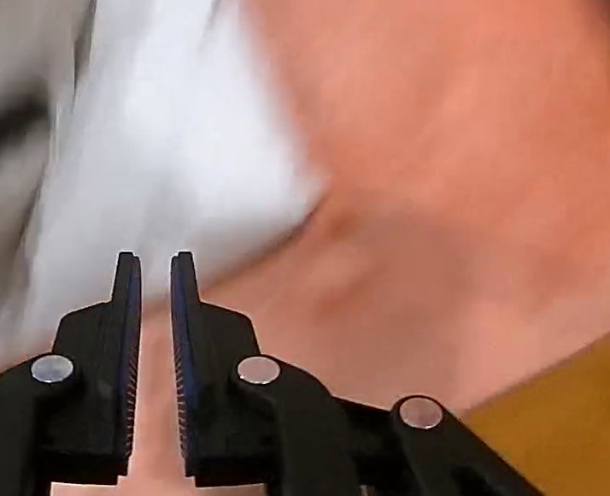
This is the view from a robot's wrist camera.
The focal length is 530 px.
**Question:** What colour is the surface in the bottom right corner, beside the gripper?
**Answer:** It is mustard yellow.

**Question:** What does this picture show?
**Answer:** A black two-jawed gripper points at a blurry scene of orange-pink, white and mustard-yellow surfaces that look like fabric.

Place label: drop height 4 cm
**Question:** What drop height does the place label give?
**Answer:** The label gives a drop height of 4 cm.

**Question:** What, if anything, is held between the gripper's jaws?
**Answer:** Nothing is held between the jaws.

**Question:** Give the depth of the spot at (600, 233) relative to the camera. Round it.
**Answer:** Approx. 6 inches.

